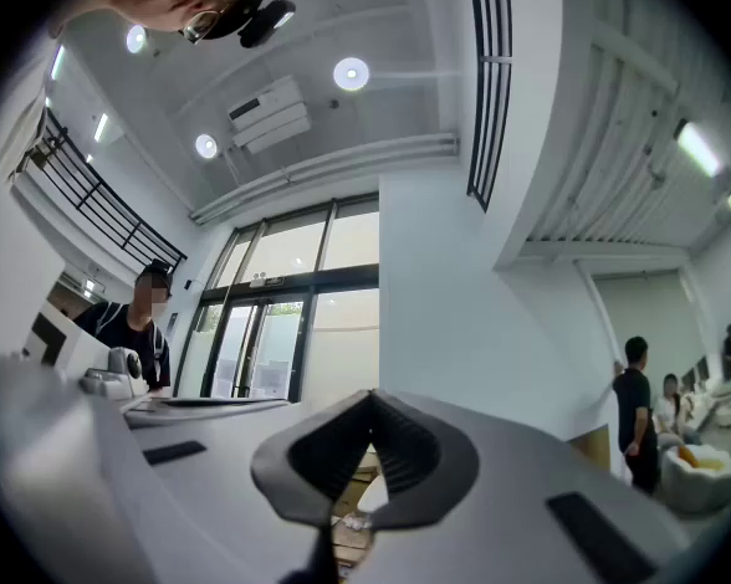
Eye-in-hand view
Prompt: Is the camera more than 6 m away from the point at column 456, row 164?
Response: No

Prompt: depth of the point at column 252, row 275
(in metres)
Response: 3.03

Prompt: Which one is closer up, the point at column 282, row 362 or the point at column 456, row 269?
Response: point at column 456, row 269

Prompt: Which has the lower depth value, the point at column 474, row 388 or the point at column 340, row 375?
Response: point at column 474, row 388

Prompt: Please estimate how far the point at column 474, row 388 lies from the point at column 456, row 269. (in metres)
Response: 1.13

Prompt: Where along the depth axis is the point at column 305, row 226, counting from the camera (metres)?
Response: 3.33

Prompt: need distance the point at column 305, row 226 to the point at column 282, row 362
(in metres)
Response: 2.40

